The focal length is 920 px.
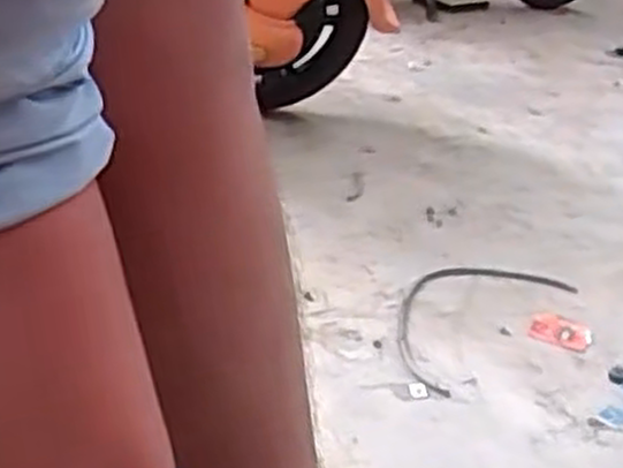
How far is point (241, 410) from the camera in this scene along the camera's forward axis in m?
0.42

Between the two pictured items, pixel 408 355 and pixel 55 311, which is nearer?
pixel 55 311

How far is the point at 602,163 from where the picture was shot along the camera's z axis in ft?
5.34

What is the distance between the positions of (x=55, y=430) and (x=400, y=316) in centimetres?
79.7

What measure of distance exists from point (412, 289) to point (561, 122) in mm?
838

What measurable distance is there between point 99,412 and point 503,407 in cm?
70.1

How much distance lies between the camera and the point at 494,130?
5.620 ft

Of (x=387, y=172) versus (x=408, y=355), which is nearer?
(x=408, y=355)

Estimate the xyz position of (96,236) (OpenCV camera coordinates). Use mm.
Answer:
(-71, 1, 307)

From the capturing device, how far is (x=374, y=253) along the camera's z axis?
118.3 cm

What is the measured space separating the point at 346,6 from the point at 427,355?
2.282 feet

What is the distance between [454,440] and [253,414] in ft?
1.64

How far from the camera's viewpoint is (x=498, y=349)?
40.68 inches

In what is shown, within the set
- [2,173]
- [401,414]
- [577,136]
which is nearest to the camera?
[2,173]

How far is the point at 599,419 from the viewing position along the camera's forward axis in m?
0.93

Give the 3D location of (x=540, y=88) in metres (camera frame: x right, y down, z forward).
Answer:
(0.494, -0.314, 1.972)

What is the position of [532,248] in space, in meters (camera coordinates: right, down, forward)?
(0.304, 0.020, 1.256)

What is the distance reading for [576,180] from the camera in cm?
154.6

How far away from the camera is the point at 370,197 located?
133.0 centimetres

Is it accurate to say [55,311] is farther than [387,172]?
No

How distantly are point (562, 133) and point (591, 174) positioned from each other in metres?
0.23

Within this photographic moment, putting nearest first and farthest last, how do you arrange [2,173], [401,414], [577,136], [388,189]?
[2,173] < [401,414] < [388,189] < [577,136]

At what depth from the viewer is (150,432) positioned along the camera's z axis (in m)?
0.31
